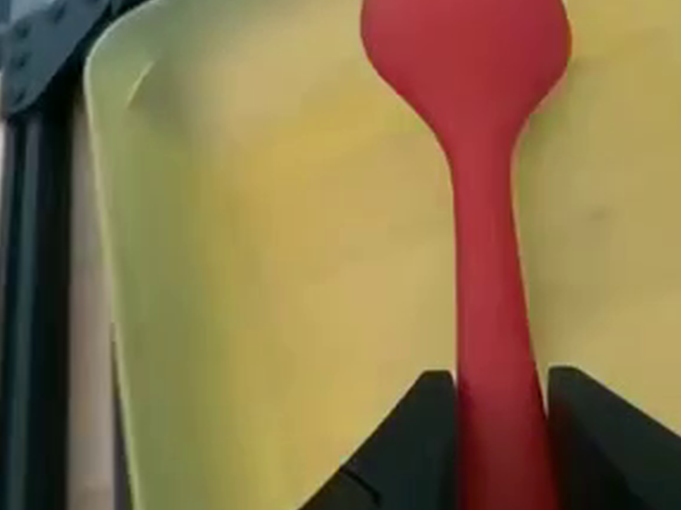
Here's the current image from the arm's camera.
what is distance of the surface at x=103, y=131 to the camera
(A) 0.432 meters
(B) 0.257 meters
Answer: B
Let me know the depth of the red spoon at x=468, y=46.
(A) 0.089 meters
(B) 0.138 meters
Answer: B
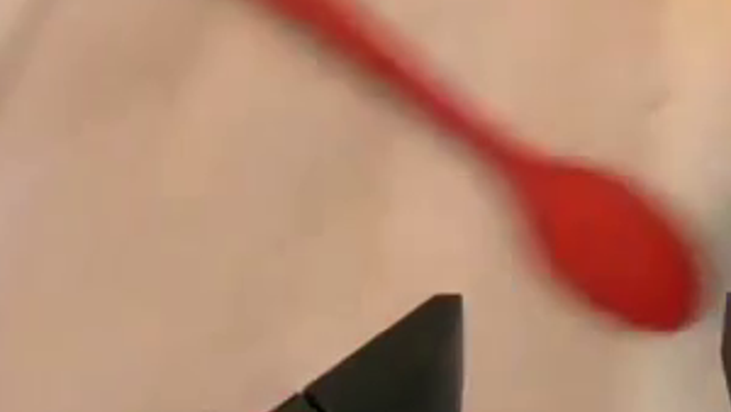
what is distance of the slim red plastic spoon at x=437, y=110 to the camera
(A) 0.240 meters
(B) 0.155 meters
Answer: A
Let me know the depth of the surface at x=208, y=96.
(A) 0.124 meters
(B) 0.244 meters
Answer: B
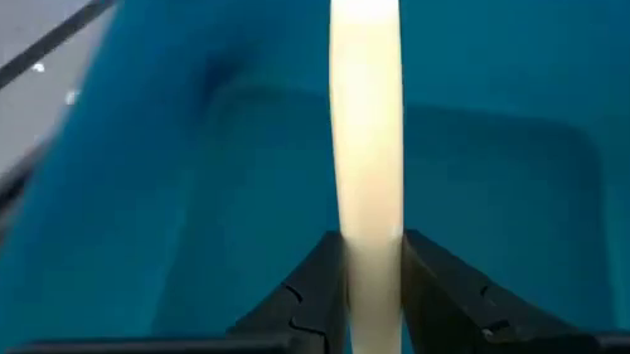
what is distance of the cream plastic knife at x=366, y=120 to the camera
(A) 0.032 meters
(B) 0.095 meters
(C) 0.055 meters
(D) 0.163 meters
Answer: B
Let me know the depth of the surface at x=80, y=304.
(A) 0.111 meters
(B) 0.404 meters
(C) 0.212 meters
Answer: A
